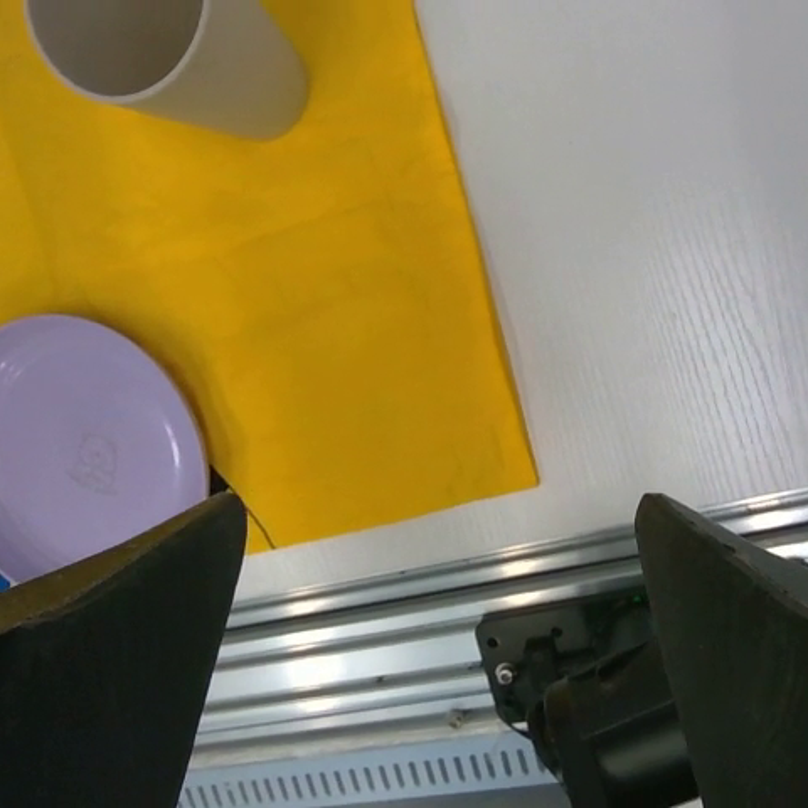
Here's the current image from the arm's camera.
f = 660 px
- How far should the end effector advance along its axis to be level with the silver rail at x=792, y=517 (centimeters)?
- 11.1 cm.
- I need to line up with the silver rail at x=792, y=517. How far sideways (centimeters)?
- Right 19.6 cm.
